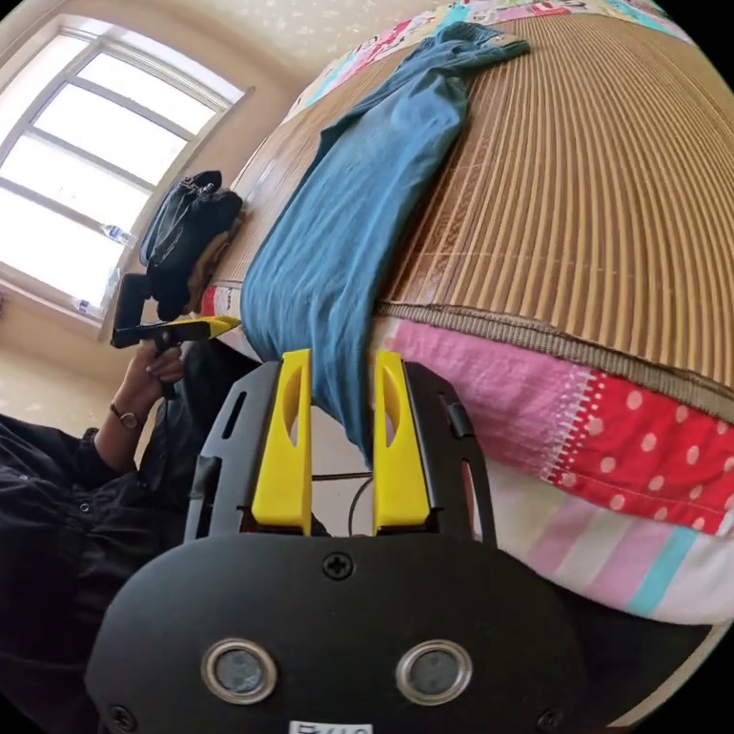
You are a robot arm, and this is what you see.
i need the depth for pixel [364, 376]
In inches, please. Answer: 7.3 in
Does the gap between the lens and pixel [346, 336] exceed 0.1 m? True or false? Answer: true
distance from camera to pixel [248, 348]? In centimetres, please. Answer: 35.7 cm
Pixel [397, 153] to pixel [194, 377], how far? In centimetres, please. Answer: 46.8 cm
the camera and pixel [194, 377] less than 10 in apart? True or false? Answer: false
